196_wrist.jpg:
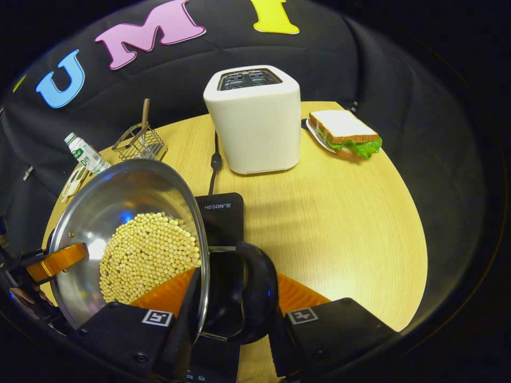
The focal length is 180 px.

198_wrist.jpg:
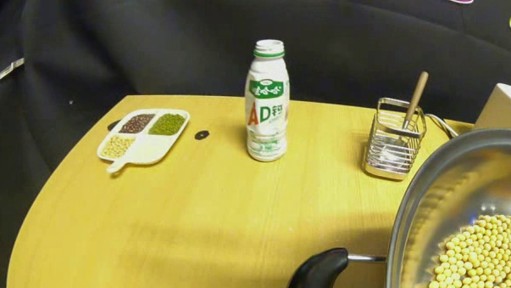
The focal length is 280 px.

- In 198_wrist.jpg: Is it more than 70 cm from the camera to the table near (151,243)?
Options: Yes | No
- No
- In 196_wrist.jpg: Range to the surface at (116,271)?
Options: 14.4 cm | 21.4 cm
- 14.4 cm
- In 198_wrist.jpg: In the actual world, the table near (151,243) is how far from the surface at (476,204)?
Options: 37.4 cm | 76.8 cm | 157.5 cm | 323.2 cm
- 37.4 cm
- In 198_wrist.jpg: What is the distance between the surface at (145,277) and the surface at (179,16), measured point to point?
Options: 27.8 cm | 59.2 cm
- 59.2 cm
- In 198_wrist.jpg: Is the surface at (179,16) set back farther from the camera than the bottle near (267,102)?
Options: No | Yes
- Yes
